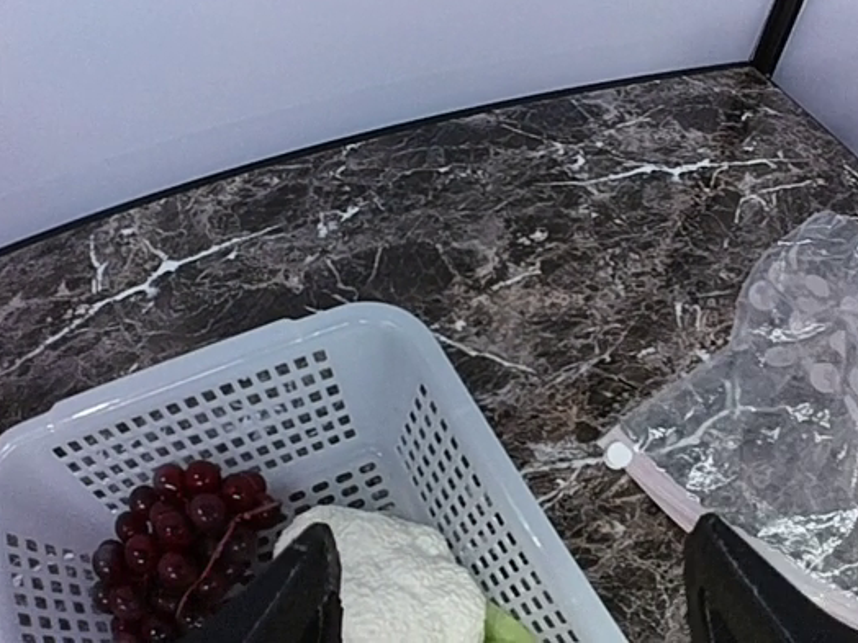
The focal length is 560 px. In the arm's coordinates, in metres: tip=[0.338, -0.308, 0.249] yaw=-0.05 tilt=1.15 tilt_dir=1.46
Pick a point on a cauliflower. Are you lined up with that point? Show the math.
Cauliflower: pixel (408, 593)
Spot straight below the gripper: (466, 619)
Gap right in the picture ≈ -0.027 m
Gap up in the picture ≈ 0.011 m
Picture right, in the arm's axes = (cos(yaw), sin(yaw)) = (cos(-0.05), sin(-0.05)) = (0.999, -0.050)
Picture up, in the arm's axes = (-sin(yaw), cos(yaw)) = (0.050, 0.999)
Move = gap right · picture right + gap up · picture up = -0.027 · (0.999, -0.050) + 0.011 · (0.050, 0.999) = (-0.026, 0.012) m
Target = tip + move = (0.338, -0.308) + (-0.026, 0.012) = (0.312, -0.296) m
Length of the move = √((-0.026)² + 0.012²) = 0.029 m
Lined up (within 0.02 m)? 0.029 ≥ 0.02, so no
